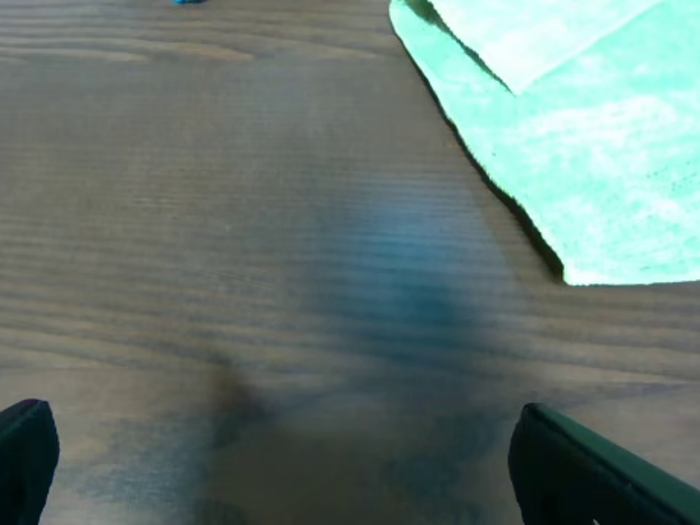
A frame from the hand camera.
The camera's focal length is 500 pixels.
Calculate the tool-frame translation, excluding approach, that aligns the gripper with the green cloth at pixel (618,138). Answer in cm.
Just 17 centimetres right and 2 centimetres up.
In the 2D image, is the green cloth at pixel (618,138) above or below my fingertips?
In the 2D image, the green cloth at pixel (618,138) is above the fingertips.
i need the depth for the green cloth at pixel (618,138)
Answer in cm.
It's about 24 centimetres away.
